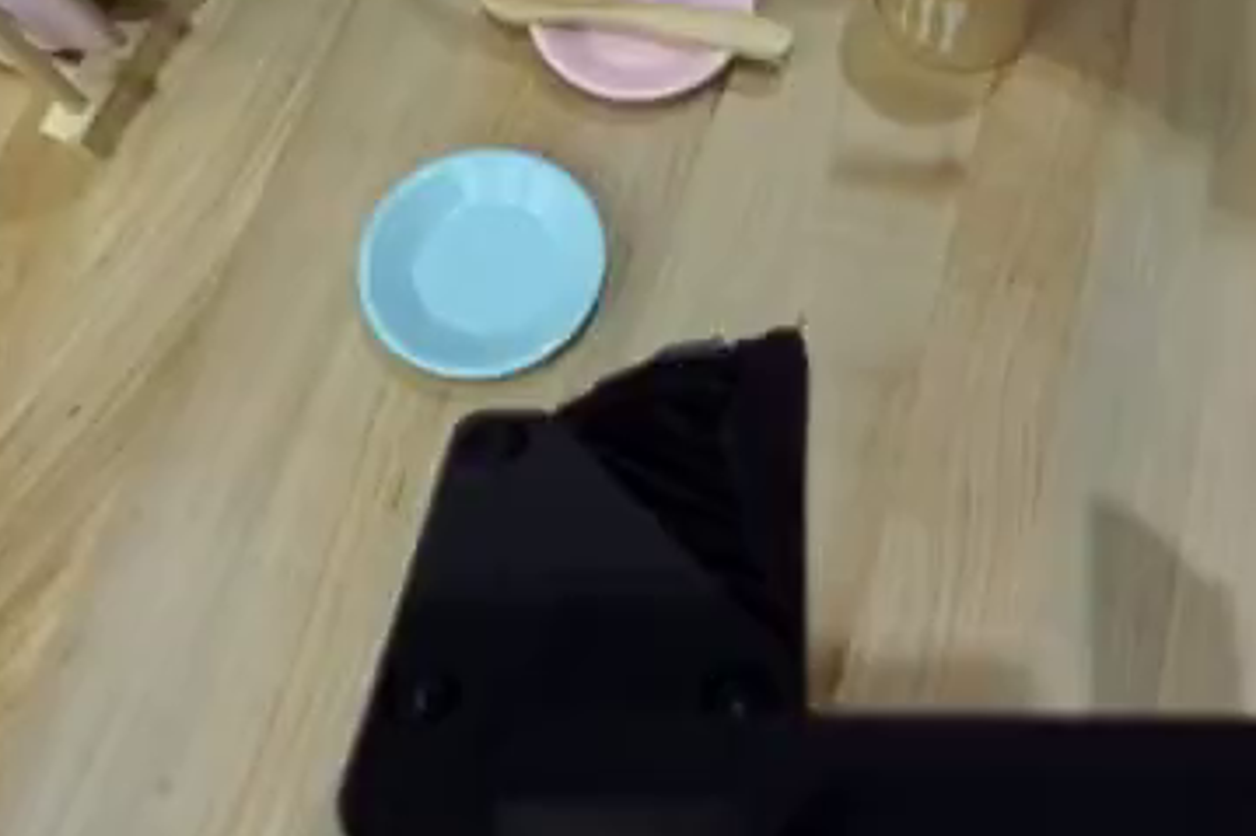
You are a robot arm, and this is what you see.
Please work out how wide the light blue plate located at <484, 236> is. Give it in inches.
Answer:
About 3.1 in.
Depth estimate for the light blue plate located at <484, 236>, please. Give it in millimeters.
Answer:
About 419 mm.
